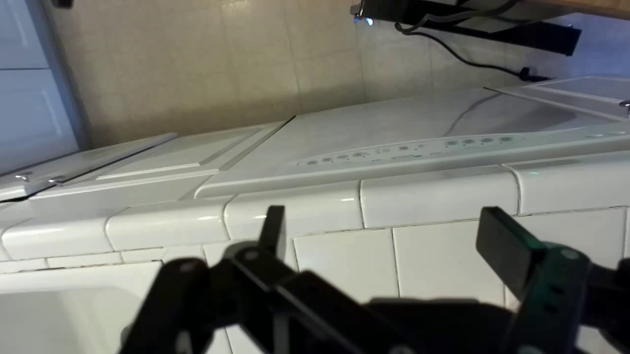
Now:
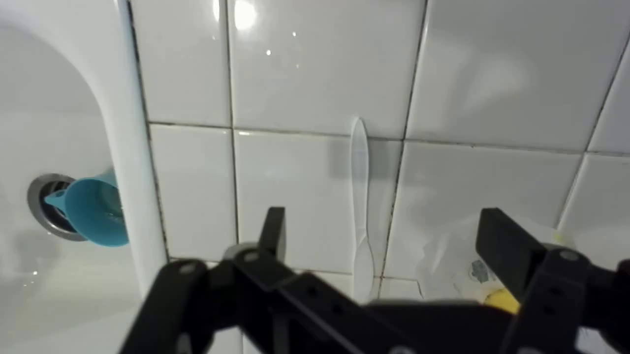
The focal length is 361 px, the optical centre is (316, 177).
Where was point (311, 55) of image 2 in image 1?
hidden
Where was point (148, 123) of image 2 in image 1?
hidden
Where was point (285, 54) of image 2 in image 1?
hidden
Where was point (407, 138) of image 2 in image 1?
hidden
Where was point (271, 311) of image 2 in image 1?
on the gripper
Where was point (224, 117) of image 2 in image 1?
hidden
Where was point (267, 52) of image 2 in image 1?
hidden
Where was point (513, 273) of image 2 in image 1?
on the gripper
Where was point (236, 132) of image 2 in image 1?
hidden
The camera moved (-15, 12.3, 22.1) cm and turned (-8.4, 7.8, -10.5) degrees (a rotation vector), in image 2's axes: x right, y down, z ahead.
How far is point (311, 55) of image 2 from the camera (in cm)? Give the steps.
Same point in image 1: hidden, so can't triangulate
Depth by eye ≈ 21.6 cm
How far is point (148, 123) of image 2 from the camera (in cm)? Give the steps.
Same point in image 1: hidden, so can't triangulate
Depth by eye ≈ 24.4 cm
